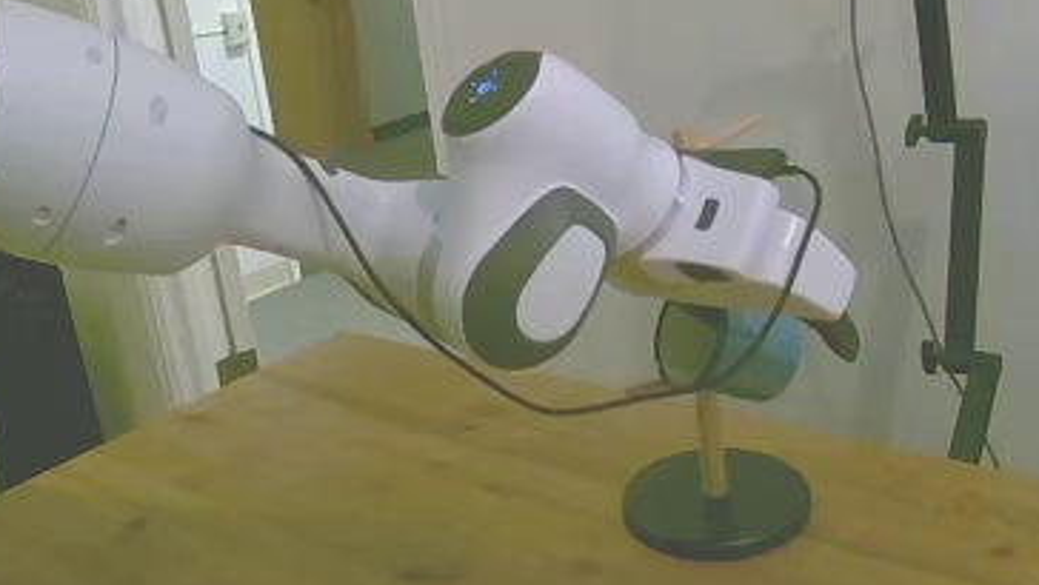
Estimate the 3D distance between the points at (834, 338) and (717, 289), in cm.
9.1
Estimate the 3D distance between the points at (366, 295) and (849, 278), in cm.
30.1
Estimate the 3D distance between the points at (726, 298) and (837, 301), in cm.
8.7
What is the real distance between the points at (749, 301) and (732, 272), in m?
0.089
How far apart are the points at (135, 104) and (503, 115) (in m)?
0.206
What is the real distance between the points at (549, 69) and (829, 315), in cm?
23.4
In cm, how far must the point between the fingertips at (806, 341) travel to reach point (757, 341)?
4.1
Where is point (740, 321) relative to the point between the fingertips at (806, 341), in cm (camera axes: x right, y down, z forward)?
-4.6, -1.3, 1.4
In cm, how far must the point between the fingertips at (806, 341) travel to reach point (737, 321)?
5.2
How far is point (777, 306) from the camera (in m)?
0.716
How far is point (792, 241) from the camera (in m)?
0.666
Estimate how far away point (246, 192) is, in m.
0.528
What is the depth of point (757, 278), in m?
0.662
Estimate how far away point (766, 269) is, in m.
0.662
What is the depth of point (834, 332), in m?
0.755
